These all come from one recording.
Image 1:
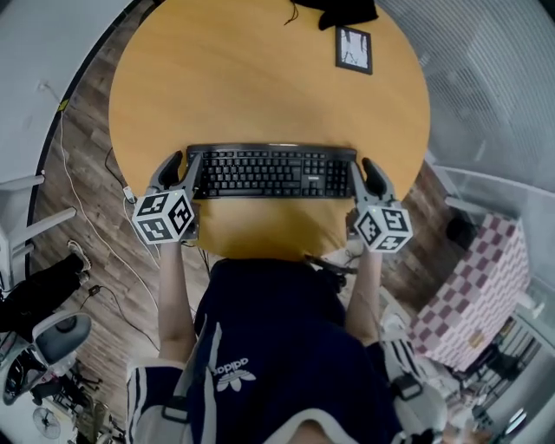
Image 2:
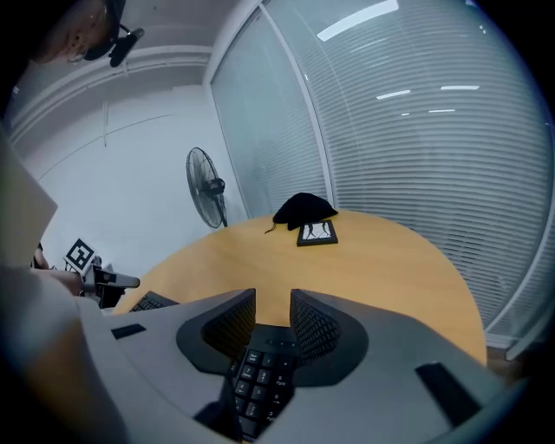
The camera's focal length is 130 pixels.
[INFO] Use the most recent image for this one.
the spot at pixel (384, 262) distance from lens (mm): 211
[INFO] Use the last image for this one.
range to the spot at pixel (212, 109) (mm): 1119
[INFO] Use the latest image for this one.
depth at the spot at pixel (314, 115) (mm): 524
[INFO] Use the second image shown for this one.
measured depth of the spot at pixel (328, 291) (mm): 199
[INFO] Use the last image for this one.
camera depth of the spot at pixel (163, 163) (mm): 1037
